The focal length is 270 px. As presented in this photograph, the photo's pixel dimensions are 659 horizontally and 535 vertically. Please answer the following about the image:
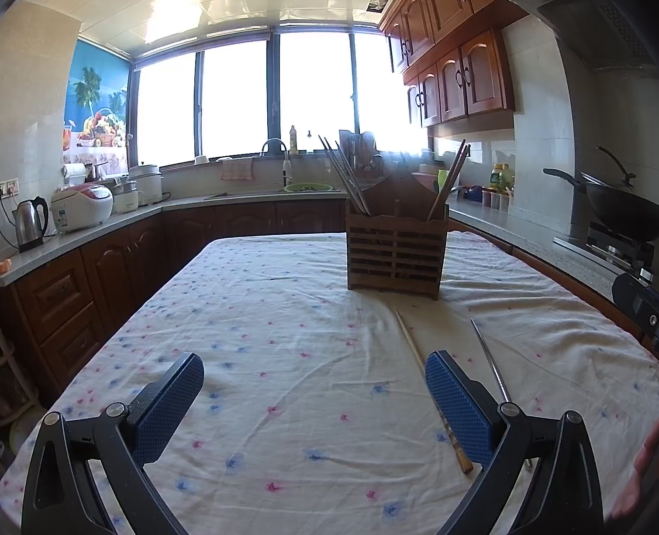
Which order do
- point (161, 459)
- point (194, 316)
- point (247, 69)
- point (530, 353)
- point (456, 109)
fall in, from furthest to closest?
point (247, 69), point (456, 109), point (194, 316), point (530, 353), point (161, 459)

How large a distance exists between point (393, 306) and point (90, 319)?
1092 millimetres

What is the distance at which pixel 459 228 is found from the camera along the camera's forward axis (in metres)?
0.86

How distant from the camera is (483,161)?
4.466 ft

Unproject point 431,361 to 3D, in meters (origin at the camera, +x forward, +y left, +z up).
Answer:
(0.104, -0.044, -0.040)

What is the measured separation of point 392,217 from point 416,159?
5.810ft

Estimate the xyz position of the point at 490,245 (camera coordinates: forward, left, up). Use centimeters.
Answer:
(64.7, -44.4, 6.3)

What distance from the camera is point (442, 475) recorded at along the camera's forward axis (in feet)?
0.41

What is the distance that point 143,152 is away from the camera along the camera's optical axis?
1.80m

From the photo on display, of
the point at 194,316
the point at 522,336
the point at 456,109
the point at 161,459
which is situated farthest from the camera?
the point at 456,109

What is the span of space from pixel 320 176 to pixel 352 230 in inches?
62.96

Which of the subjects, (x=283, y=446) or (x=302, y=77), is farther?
(x=302, y=77)

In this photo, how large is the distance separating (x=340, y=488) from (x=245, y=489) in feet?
0.19

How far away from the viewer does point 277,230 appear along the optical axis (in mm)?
1447

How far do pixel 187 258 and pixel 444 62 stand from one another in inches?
75.01

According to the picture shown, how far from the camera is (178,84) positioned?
5.369ft

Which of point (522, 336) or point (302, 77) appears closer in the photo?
point (522, 336)

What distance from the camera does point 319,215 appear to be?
1.44m

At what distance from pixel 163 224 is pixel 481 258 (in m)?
1.57

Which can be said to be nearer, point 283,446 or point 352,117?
point 283,446

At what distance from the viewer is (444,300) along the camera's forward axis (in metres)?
0.36

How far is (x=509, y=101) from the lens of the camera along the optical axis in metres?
0.75

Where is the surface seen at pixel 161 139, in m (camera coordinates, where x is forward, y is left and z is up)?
(1.790, 1.410, 1.118)
